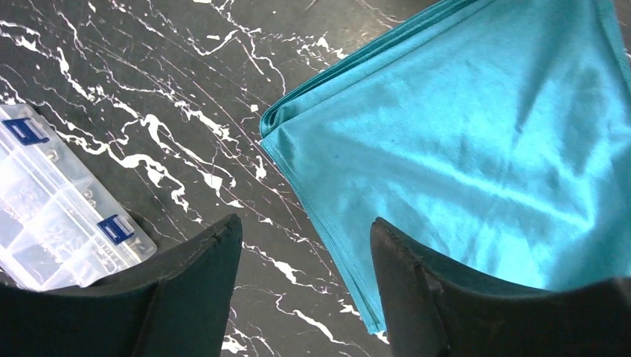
est. distance the point at (101,31) to the point at (26,173) (centimetres): 15
the point at (26,173) distance from lens (centimetres): 30
distance from camera to the point at (476,163) (centimetres): 25
